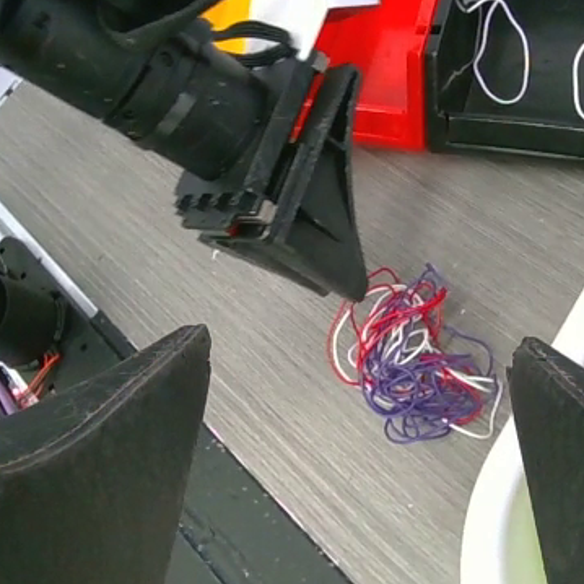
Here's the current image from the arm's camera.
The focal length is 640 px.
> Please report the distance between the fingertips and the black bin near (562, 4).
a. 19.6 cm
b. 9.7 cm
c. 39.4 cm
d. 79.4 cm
c. 39.4 cm
